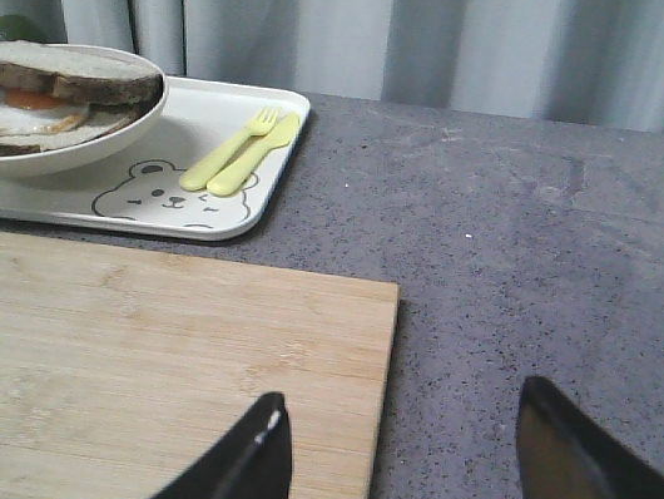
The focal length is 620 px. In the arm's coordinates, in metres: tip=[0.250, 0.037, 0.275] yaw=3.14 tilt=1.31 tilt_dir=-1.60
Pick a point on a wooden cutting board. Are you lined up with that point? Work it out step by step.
Wooden cutting board: at (138, 351)
Spot straight below the gripper: below the image
Error right in the image ≈ -0.134 m
Error up in the image ≈ 0.168 m
Image right, in the arm's axes = (cos(yaw), sin(yaw)) = (cos(3.14), sin(3.14)) = (-1.000, 0.002)
Image up, in the arm's axes = (-sin(yaw), cos(yaw)) = (-0.002, -1.000)
Move = error right · image right + error up · image up = -0.134 · (-1.000, 0.002) + 0.168 · (-0.002, -1.000) = (0.134, -0.168) m
Goal = tip + move = (0.250, 0.037) + (0.134, -0.168) = (0.384, -0.131) m
Distance to move = √(0.134² + (-0.168)²) = 0.215 m
Lined up (within 0.02 m)? 0.215 ≥ 0.02, so no
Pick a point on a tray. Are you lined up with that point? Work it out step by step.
Tray: at (132, 183)
Spot straight below the gripper: below the image
Error right in the image ≈ -0.204 m
Error up in the image ≈ 0.360 m
Image right, in the arm's axes = (cos(yaw), sin(yaw)) = (cos(3.14), sin(3.14)) = (-1.000, 0.002)
Image up, in the arm's axes = (-sin(yaw), cos(yaw)) = (-0.002, -1.000)
Move = error right · image right + error up · image up = -0.204 · (-1.000, 0.002) + 0.360 · (-0.002, -1.000) = (0.203, -0.360) m
Goal = tip + move = (0.250, 0.037) + (0.203, -0.360) = (0.453, -0.323) m
Distance to move = √(0.203² + (-0.360)²) = 0.413 m
Lined up (within 0.02 m)? 0.413 ≥ 0.02, so no
